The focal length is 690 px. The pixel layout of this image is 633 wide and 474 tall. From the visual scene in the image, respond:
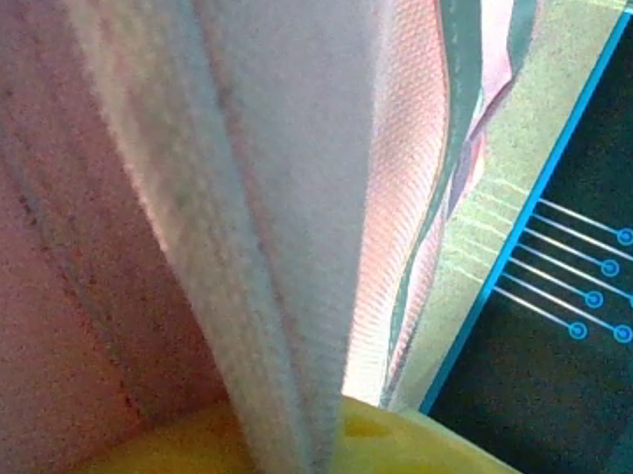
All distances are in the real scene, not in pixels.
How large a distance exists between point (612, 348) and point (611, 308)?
0.041m

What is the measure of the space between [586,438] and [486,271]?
0.198 meters

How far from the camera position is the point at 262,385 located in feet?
0.224

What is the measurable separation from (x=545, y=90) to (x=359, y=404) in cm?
58.1

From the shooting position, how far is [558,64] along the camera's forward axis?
0.606 m

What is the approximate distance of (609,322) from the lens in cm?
72.6

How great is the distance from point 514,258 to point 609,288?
0.331 feet

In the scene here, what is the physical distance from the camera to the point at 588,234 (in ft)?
2.451

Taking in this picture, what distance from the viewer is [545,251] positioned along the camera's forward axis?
0.764m

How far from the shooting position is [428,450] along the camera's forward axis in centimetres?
7.6

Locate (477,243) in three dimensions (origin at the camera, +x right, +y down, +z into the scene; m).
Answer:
(0.148, 0.005, 0.644)

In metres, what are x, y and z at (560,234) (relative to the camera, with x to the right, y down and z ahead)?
(0.265, -0.004, 0.760)

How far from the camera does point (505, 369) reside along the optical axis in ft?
2.508

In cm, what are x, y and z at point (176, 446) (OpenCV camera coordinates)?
(-1.5, 2.2, 7.5)

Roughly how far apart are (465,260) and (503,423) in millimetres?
228

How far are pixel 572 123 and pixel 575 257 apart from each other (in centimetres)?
14.6

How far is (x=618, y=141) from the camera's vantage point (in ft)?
2.455

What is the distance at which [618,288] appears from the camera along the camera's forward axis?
2.383 ft
